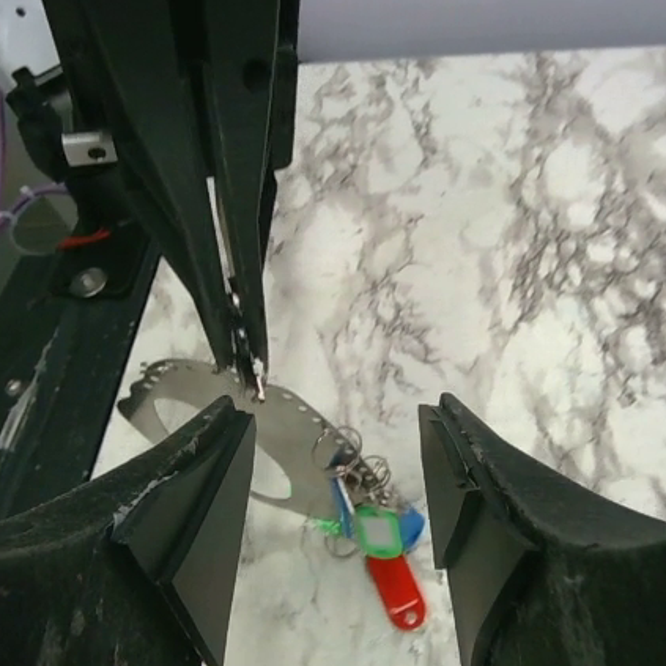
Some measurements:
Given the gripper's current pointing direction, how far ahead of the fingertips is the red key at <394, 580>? ~3.3 centimeters
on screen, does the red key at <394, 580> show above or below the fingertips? Below
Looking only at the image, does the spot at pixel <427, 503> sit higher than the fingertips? No
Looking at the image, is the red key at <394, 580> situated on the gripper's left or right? Right
